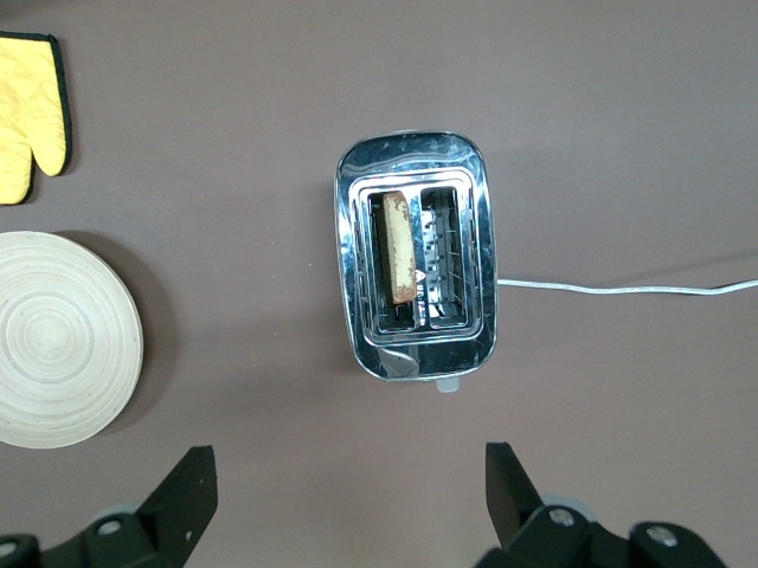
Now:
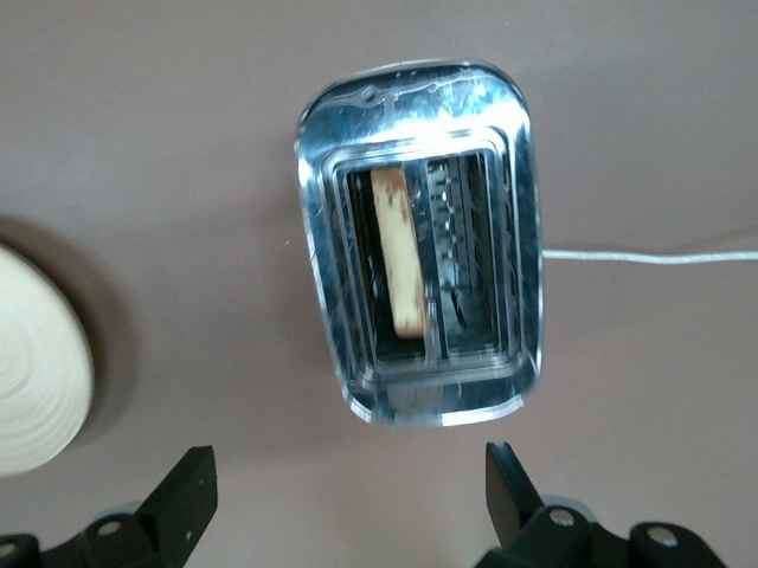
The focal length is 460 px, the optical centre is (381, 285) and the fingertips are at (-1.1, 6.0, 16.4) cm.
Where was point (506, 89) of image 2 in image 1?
[470, 148]
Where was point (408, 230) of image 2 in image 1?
[407, 224]
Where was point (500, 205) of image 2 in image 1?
[467, 221]
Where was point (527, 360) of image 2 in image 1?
[486, 328]
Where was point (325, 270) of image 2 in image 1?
[348, 256]
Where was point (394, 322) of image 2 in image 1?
[394, 288]
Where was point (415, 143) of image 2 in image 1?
[412, 178]
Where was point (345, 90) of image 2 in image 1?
[370, 143]
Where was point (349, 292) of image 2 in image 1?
[364, 277]
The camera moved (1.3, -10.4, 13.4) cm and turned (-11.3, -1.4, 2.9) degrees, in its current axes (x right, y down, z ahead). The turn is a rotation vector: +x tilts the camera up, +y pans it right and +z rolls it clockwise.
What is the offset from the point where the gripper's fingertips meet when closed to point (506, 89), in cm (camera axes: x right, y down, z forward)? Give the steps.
Match in image 1: (470, 148)
Lens distortion: small
Without the rotation = (470, 148) rotated by (11.3, 1.4, -2.9) degrees = (480, 35)
Parallax in y = 35 - 89 = -54 px
Pixels from centre = 35 - 285 = -250 px
Depth = (focal length * move down - pixels from centre * move ahead) / parallax = (460 * (-10.4) - (-250) * 13.4) / (-54) = (-4784 - (-3350)) / (-54) = -1434 / (-54) = 26.6 cm
Right of the camera = (x - centre x) * depth / focal length = (506 - 381) * 26.6 / 460 = 7.2 cm
Down from the camera = (y - centre y) * depth / focal length = (89 - 285) * 26.6 / 460 = -11.3 cm
Offset = (right, down, depth) - fingertips = (7.2, -11.3, 26.6) - (-1.1, 6.0, 16.4) = (8.3, -17.3, 10.2) cm
Is that point where the fingertips would close? no
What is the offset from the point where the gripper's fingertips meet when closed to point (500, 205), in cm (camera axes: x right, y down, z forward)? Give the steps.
Match in image 1: (467, 221)
Lens distortion: small
Without the rotation = (467, 221) rotated by (11.3, 1.4, -2.9) degrees = (477, 119)
Parallax in y = 119 - 205 = -86 px
Pixels from centre = 119 - 285 = -166 px
Depth = (focal length * move down - pixels from centre * move ahead) / parallax = (460 * (-10.4) - (-166) * 13.4) / (-86) = (-4784 - (-2224.4)) / (-86) = -2559.6 / (-86) = 29.8 cm
Right of the camera = (x - centre x) * depth / focal length = (500 - 381) * 29.8 / 460 = 7.7 cm
Down from the camera = (y - centre y) * depth / focal length = (205 - 285) * 29.8 / 460 = -5.2 cm
Offset = (right, down, depth) - fingertips = (7.7, -5.2, 29.8) - (-1.1, 6.0, 16.4) = (8.8, -11.2, 13.4) cm
Is that point where the fingertips would close? no
